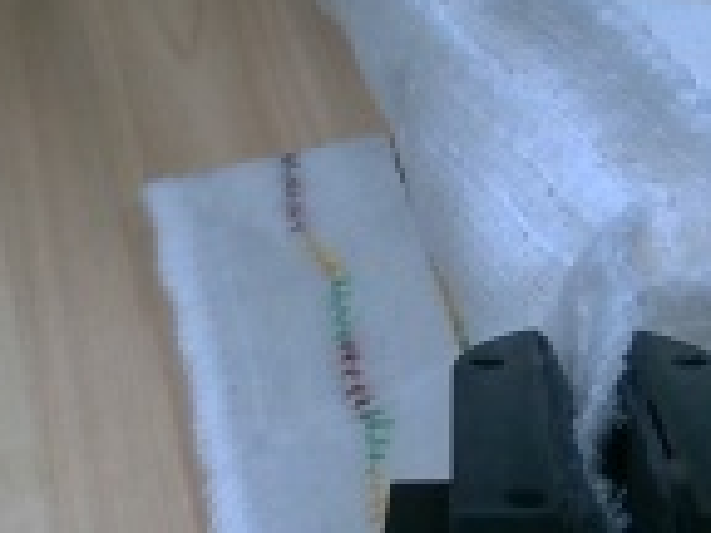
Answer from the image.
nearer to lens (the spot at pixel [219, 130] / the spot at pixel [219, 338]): the spot at pixel [219, 338]
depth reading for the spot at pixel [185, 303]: 20.2 cm
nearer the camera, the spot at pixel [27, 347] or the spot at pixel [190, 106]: the spot at pixel [27, 347]
